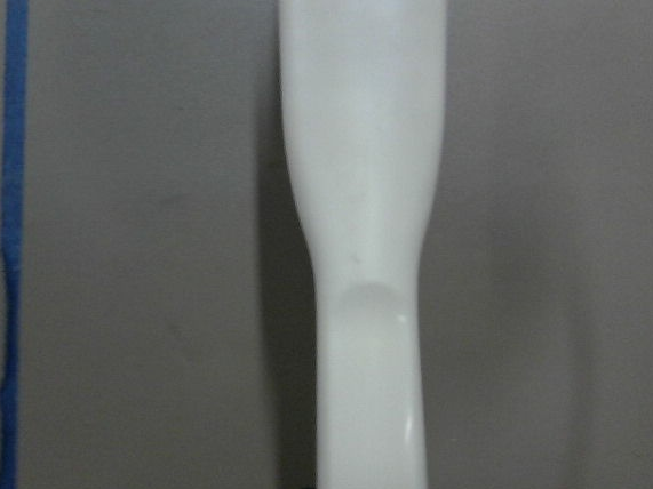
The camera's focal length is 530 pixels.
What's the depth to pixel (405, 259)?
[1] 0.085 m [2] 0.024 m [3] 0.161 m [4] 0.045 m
3
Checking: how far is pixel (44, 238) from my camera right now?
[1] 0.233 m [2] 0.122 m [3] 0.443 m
1
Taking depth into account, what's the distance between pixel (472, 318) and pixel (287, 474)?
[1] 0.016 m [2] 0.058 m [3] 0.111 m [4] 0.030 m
3
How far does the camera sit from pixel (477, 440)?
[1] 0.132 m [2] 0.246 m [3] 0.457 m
2
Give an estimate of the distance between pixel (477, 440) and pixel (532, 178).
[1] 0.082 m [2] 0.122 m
2
